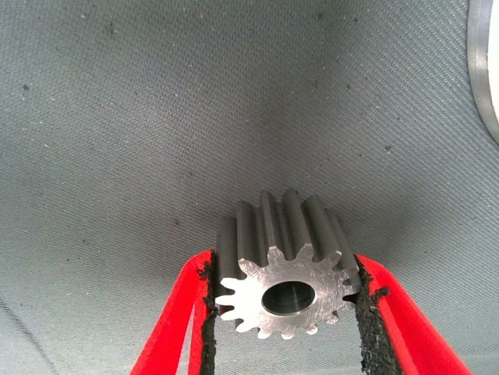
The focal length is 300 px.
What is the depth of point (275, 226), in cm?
8.2
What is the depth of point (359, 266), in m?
0.087
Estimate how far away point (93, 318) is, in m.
0.122
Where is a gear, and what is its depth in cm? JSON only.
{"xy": [288, 267], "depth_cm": 7.7}
